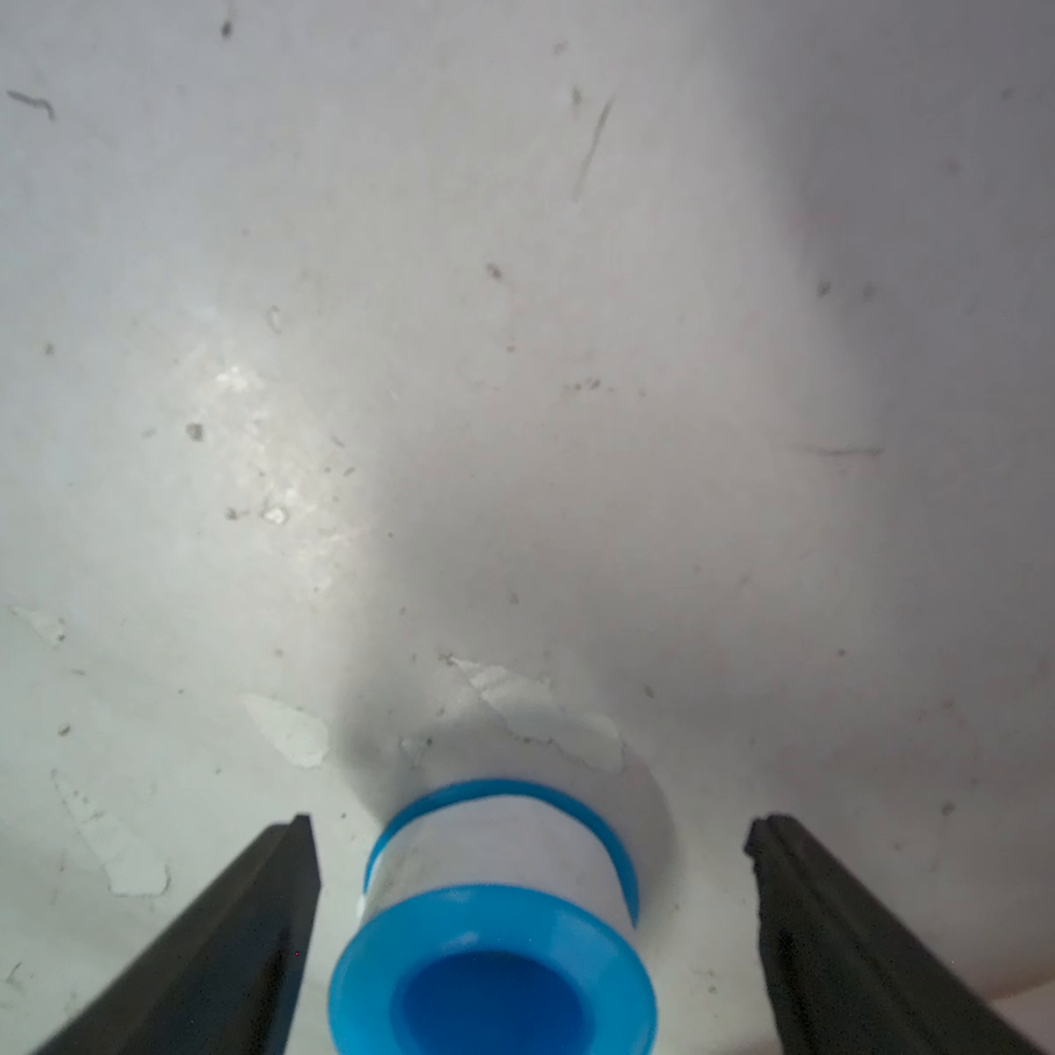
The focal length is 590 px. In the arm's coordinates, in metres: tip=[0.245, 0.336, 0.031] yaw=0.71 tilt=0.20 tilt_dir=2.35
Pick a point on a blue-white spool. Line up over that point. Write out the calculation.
Blue-white spool: at (520, 932)
Where the gripper would land: (527, 853)
Gap right in the image ≈ 0.000 m
Gap up in the image ≈ -0.005 m
Image right, in the arm's axes = (cos(yaw), sin(yaw)) = (cos(0.71), sin(0.71)) = (0.758, 0.652)
Image up, in the arm's axes = (-sin(yaw), cos(yaw)) = (-0.652, 0.758)
Move = gap right × image right + gap up × image up = 0.000 × (0.758, 0.652) + (-0.005) × (-0.652, 0.758) = (0.003, -0.004) m
Goal = tip + move = (0.245, 0.336) + (0.003, -0.004) = (0.248, 0.332) m
Distance to move = √(0.003² + (-0.004)²) = 0.005 m
Lined up to begin with (within 0.02 m)? 0.005 < 0.02, so yes
